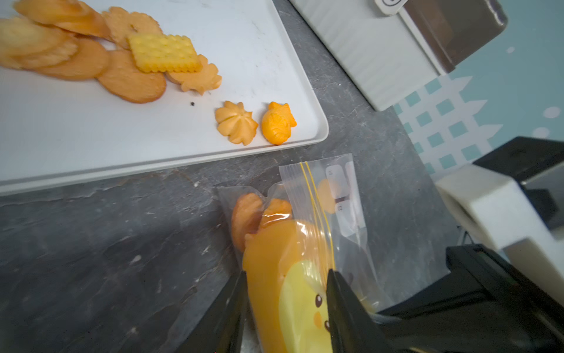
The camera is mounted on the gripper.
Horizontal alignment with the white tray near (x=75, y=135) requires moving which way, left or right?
Left.
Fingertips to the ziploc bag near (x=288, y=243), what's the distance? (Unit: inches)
Approximately 1.6 in.
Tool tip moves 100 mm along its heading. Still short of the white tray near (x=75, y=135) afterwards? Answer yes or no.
No.
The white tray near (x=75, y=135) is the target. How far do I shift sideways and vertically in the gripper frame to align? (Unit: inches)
5.0 in to the left, 2.0 in up.
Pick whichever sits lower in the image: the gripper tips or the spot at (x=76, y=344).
The spot at (x=76, y=344).
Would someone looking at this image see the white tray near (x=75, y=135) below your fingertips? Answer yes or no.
No.
